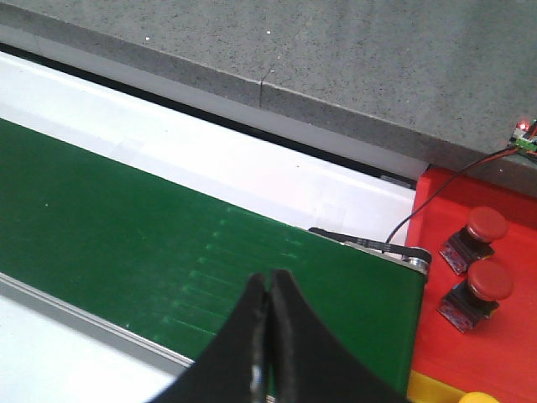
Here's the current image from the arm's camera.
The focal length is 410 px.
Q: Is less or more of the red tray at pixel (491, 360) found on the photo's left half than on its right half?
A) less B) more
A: A
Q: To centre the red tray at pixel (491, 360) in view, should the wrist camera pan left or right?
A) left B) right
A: B
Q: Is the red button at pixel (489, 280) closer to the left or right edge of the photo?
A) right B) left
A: A
